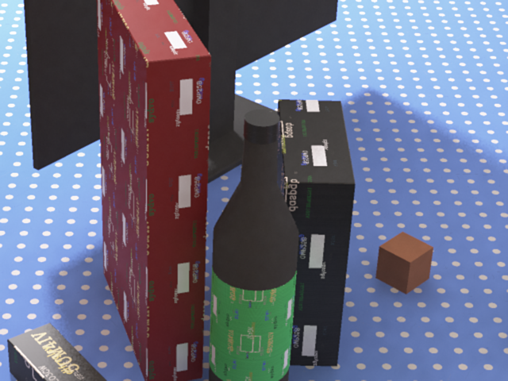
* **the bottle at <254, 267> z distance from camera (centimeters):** 107.8
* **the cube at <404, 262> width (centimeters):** 6.5
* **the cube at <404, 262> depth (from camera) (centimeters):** 133.4
